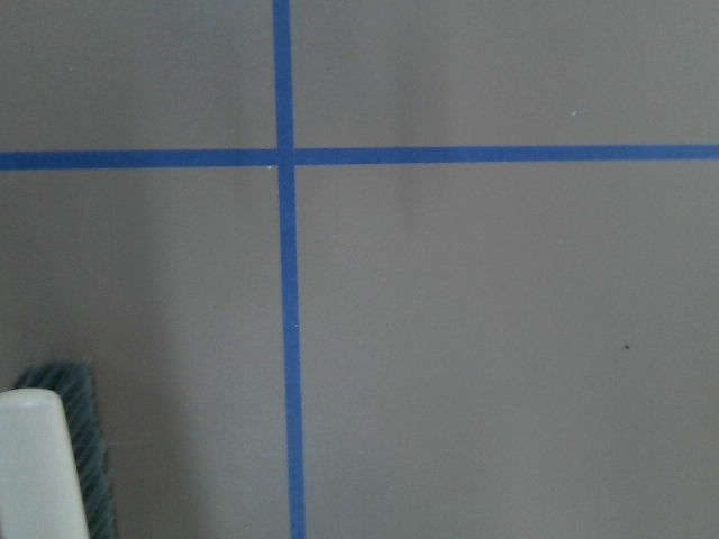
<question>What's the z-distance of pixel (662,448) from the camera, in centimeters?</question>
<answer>Looks like 37.5 cm.</answer>
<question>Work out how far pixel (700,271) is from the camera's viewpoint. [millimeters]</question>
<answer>I'd say 362 mm.</answer>
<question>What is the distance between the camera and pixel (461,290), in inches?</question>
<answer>Roughly 13.2 in.</answer>
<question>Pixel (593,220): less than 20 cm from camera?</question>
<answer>No</answer>
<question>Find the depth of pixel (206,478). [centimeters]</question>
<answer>It's 32.4 cm away.</answer>
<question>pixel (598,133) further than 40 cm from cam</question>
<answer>No</answer>
